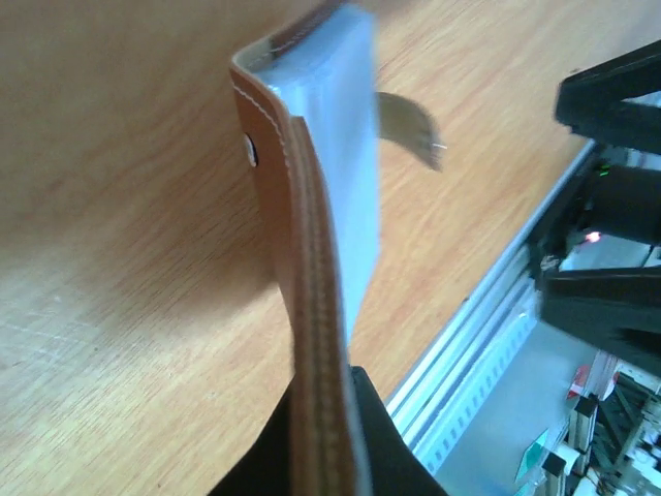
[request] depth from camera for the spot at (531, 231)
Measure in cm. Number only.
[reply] 32.5
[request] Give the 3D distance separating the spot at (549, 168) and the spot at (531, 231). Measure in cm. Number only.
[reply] 5.1
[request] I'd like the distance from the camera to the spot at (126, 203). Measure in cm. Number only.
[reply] 11.6
